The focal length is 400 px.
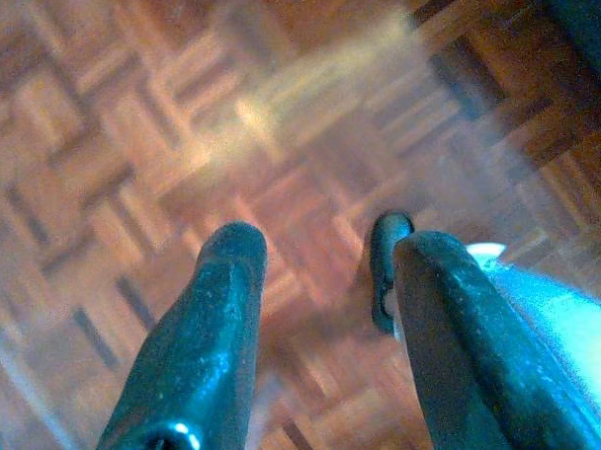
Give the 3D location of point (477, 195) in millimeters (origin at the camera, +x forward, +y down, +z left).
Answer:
(643, -47, -287)

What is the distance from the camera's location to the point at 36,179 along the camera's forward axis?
0.71 metres

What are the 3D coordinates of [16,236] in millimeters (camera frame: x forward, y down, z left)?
(723, 21, 518)

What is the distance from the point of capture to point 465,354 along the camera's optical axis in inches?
2.38

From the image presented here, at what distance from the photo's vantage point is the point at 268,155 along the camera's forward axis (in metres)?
0.66

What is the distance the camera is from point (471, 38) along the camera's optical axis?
0.62 metres

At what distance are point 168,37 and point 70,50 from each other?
0.18m

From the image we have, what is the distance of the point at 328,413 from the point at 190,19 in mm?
706

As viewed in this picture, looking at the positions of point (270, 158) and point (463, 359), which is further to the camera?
point (270, 158)

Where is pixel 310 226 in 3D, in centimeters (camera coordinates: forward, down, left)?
(66.4, 0.3, -1.7)

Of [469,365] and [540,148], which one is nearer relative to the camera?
[469,365]

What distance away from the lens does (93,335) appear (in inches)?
27.73

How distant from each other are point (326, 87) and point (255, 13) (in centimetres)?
16.8

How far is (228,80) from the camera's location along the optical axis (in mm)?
659

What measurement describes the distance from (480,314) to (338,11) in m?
0.68

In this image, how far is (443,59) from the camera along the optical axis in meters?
0.63

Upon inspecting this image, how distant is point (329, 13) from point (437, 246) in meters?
0.65

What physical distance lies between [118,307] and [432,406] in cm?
72.0

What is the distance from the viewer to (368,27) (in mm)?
636

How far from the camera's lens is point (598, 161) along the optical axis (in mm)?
626

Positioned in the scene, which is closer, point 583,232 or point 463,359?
point 463,359
